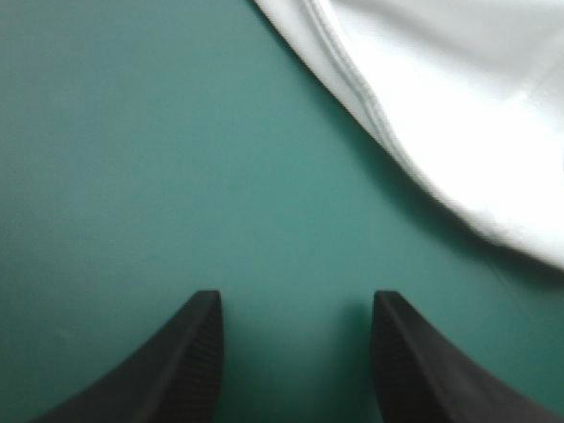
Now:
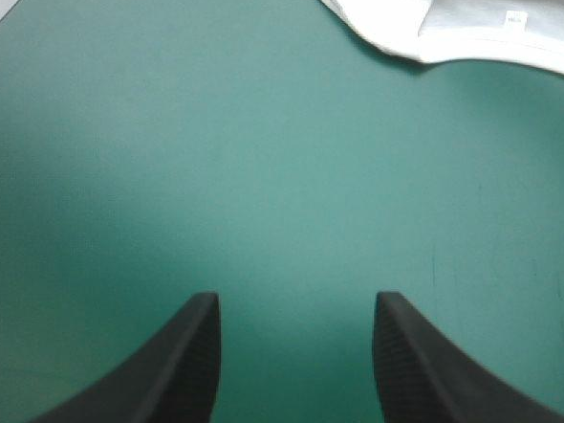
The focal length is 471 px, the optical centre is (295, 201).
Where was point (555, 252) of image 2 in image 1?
out of view
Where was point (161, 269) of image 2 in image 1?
out of view
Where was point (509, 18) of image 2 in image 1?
out of view
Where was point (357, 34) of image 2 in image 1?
[403, 173]
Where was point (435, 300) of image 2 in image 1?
out of view
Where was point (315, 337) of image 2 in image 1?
out of view
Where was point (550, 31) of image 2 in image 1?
out of view
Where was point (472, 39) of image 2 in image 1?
out of view
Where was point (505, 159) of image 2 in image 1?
out of view
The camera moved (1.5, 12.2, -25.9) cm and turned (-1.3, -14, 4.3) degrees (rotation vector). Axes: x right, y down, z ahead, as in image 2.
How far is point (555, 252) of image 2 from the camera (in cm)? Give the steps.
Same point in image 1: out of view, so can't triangulate
Depth by eye ~ 32.4 cm
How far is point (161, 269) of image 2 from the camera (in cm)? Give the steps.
Same point in image 1: out of view, so can't triangulate
Depth by eye ~ 36.8 cm
